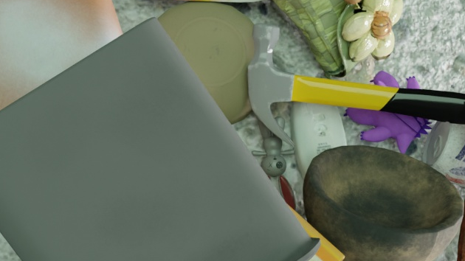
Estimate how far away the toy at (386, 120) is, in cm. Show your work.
Endpoints: (414, 77), (362, 140)
Physical size: about 9.5 cm
Size in pixels = sqrt((414 - 362)^2 + (140 - 77)^2) = 82 px
Focal length: about 680 px
Distance = focal length * physical size / size in pixels = 680 * 9.5 / 82 = 78.8 cm
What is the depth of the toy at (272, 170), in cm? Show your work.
Endpoints: (257, 120), (295, 209)
Physical size: about 11.0 cm
Size in pixels = sqrt((295 - 257)^2 + (209 - 120)^2) = 97 px
Distance = focal length * physical size / size in pixels = 680 * 11.0 / 97 = 77.1 cm
